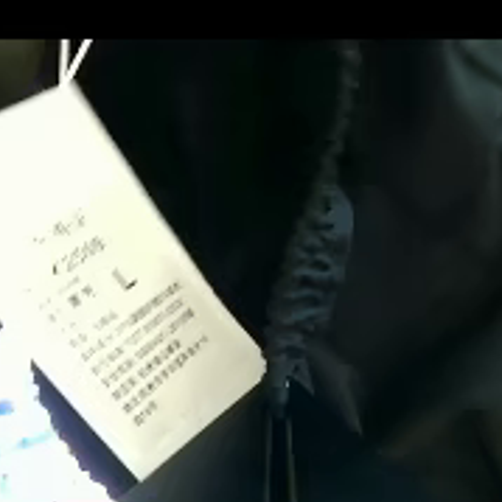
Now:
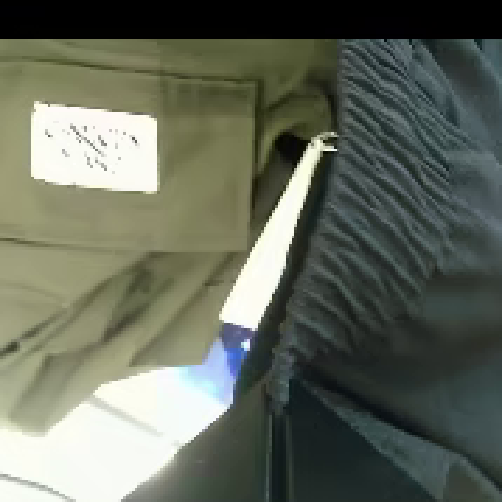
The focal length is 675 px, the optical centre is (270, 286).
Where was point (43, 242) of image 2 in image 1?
out of view
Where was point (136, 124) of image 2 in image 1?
out of view
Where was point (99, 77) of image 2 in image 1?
out of view
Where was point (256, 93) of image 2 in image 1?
out of view
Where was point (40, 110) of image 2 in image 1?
out of view
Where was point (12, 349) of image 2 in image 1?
out of view
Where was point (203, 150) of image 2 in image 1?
out of view
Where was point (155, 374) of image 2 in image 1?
out of view
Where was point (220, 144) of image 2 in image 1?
out of view
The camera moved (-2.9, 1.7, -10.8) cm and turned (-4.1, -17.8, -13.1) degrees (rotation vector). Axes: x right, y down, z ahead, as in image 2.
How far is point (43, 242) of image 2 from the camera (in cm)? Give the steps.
Same point in image 1: out of view, so can't triangulate
Depth ~ 30.3 cm
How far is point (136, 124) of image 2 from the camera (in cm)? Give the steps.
Same point in image 1: out of view, so can't triangulate
Depth ~ 29.3 cm
